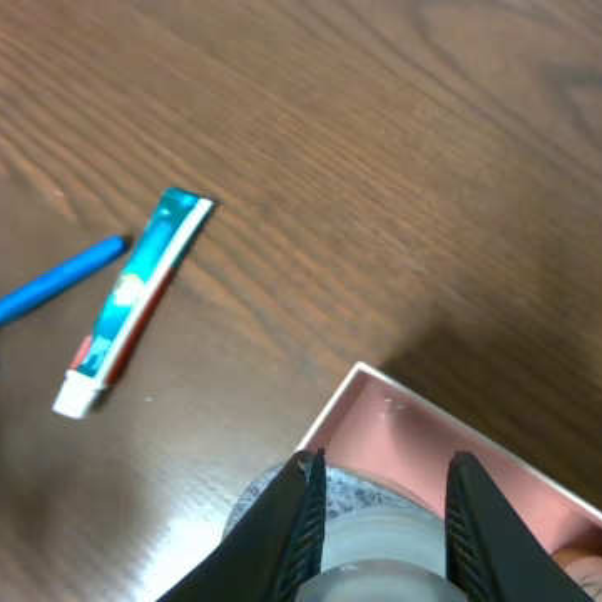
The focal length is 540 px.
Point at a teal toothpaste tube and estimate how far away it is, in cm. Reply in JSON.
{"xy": [181, 211], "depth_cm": 32.9}
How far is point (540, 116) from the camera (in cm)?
34.7
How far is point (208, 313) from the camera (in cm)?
32.4
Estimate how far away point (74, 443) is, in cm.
30.8
